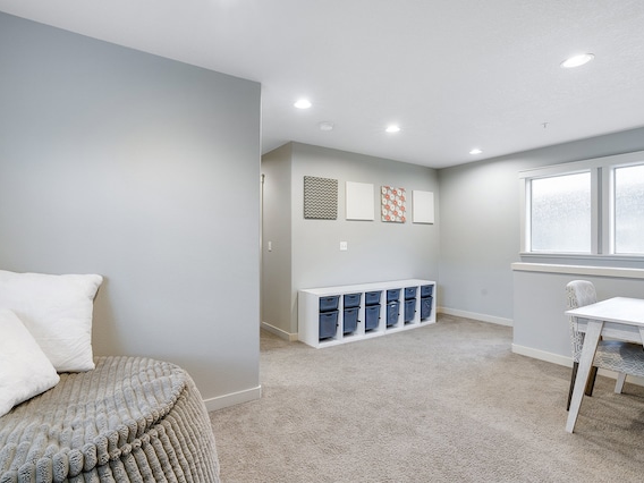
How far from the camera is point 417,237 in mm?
5628

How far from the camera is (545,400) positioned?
2.67 m

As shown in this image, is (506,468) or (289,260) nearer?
(506,468)

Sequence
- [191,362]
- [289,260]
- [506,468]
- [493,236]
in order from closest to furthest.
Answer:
1. [506,468]
2. [191,362]
3. [289,260]
4. [493,236]

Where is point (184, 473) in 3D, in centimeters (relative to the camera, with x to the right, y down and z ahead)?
(-52, 87, 120)

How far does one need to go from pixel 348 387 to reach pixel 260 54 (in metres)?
2.71

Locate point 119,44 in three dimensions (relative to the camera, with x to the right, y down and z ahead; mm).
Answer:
(-1322, -1283, 2063)

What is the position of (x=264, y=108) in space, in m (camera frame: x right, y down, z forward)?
(-0.56, -1.30, 3.16)

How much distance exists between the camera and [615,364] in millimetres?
2230

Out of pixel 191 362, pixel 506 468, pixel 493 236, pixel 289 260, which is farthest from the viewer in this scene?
pixel 493 236

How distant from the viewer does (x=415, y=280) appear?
5388 mm

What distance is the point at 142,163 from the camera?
2.14 metres

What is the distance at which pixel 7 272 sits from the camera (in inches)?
64.7

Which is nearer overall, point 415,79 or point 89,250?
point 89,250

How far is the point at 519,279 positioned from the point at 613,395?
1.27 m

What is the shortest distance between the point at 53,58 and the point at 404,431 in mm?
3197

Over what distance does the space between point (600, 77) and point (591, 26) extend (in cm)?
85

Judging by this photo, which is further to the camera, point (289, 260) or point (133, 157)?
point (289, 260)

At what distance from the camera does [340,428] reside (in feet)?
7.25

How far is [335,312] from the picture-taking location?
4.07 metres

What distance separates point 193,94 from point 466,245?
4.72 meters

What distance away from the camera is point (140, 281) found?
2125mm

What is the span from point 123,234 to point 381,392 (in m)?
2.34
